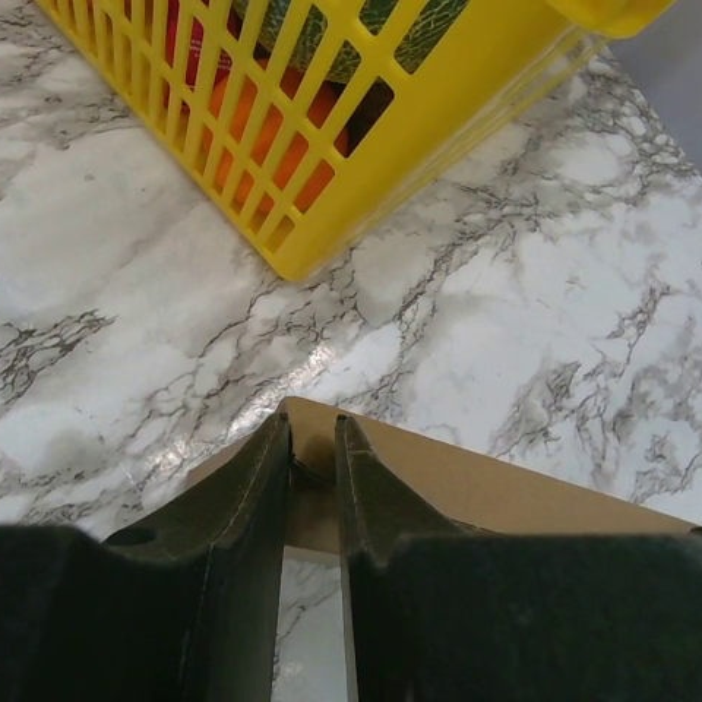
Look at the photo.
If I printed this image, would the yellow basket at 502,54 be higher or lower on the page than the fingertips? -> Higher.
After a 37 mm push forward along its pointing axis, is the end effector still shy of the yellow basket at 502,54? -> Yes.
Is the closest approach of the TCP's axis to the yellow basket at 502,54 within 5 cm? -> No.
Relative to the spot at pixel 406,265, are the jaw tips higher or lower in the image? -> Lower.
